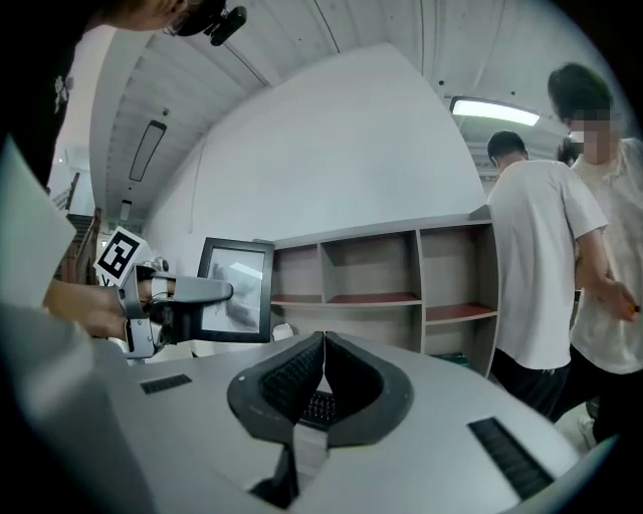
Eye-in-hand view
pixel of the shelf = (386,269)
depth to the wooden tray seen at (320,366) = Wooden tray not found.
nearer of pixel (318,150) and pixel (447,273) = Pixel (447,273).
